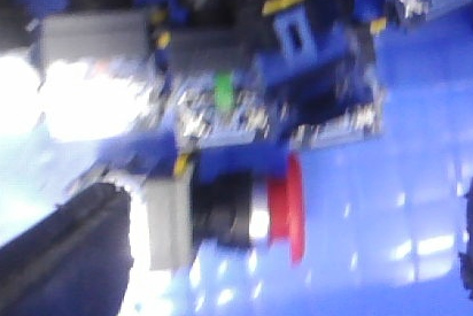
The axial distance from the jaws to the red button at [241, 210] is 6.3cm.
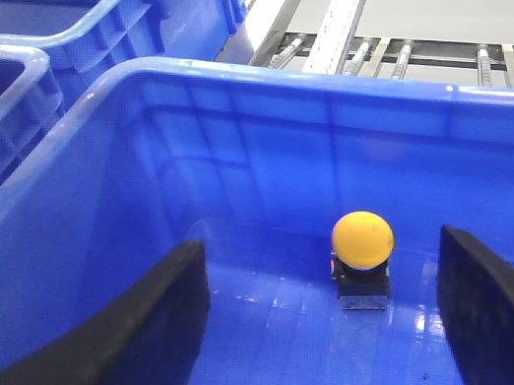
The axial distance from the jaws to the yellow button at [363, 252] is 14.6cm.
